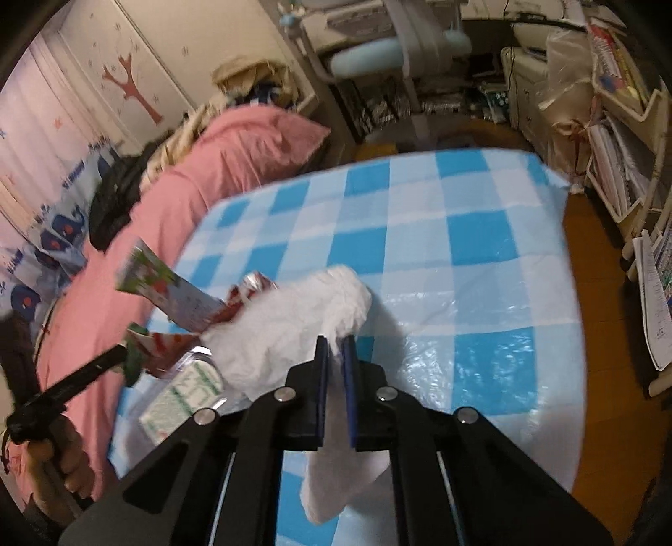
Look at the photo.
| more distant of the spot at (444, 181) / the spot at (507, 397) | The spot at (444, 181) |
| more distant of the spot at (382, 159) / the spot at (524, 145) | The spot at (524, 145) |
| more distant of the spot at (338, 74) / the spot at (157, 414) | The spot at (338, 74) |
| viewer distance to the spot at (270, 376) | 146 millimeters |
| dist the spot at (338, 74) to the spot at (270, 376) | 678 millimeters |
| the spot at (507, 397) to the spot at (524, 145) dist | 1149 millimeters |
